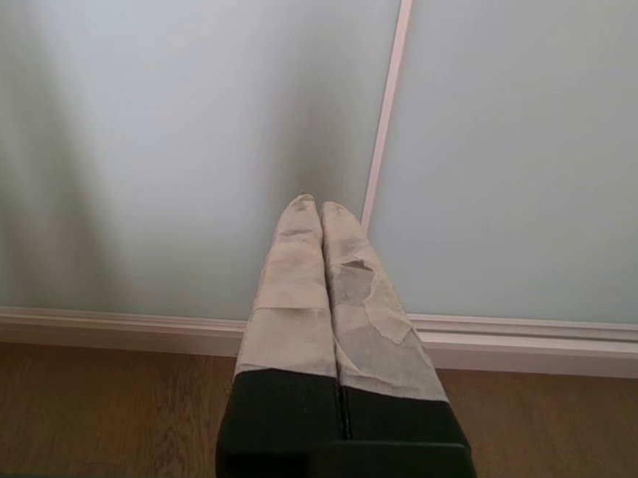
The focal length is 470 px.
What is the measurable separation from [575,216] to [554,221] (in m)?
0.03

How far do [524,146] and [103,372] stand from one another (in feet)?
2.47

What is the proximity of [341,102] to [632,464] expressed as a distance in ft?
2.34

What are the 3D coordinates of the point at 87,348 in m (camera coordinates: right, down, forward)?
(-0.430, 0.205, 0.840)

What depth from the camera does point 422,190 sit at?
67.1 centimetres

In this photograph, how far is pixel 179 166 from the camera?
62.6cm

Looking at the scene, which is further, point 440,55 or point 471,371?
point 471,371

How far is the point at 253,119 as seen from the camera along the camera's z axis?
1.919 feet

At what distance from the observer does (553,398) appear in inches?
33.54

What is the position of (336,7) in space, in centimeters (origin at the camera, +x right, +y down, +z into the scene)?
(1.7, -25.1, 51.5)

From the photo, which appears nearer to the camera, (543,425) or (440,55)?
(440,55)

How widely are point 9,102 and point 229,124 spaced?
0.918 feet

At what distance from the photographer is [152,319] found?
825 mm

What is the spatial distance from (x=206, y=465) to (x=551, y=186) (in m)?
0.63

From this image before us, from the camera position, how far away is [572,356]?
871 mm

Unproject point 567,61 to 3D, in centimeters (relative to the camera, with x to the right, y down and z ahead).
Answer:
(27.3, -19.6, 54.8)

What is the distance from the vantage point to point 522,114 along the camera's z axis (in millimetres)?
588

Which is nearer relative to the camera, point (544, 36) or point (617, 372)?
point (544, 36)

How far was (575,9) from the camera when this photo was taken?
20.23 inches

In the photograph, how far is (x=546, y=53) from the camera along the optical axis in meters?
0.54

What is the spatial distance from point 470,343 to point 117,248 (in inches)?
24.39
